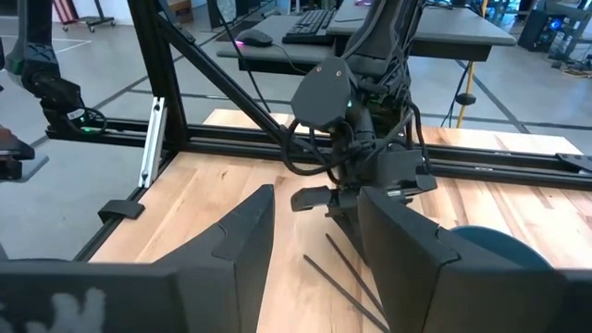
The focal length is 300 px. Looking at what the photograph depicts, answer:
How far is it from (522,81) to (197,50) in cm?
390.1

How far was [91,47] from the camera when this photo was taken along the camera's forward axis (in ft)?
13.160

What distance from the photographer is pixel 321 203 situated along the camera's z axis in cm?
33.3

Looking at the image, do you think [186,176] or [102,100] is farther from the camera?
[102,100]

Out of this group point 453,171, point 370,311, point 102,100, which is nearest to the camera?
point 370,311

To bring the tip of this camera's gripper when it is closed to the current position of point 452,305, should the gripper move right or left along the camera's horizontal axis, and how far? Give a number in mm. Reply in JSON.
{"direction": "right", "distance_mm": 19}

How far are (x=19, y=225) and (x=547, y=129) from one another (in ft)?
11.846

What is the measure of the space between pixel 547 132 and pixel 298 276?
2.876m

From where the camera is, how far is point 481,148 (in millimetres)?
574

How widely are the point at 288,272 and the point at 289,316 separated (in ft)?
0.177

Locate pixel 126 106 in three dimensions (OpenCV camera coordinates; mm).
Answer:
(-1448, -529, 2572)

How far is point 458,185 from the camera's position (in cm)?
49.1

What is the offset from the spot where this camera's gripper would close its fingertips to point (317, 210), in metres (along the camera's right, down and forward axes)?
(0.025, 0.044, 0.336)

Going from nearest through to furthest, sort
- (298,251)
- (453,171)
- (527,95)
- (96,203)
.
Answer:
(298,251), (453,171), (96,203), (527,95)

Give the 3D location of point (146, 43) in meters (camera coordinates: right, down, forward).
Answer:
(-0.222, -0.187, 0.449)

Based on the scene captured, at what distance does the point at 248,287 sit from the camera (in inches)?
2.70

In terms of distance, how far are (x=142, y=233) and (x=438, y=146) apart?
513 millimetres

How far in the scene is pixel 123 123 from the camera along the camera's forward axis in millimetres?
607

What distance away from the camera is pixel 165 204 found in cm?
45.1

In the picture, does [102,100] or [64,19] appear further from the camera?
[64,19]

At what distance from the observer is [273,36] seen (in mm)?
975

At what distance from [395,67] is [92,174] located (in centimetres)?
201.9

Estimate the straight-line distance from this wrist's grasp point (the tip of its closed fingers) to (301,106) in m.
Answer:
0.230

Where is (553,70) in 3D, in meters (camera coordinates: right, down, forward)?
(3.090, -1.155, 3.522)

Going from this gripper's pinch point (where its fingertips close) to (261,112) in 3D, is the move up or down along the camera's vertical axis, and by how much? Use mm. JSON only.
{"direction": "up", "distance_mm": 111}

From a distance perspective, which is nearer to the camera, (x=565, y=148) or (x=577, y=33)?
(x=565, y=148)

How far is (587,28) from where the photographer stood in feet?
12.119
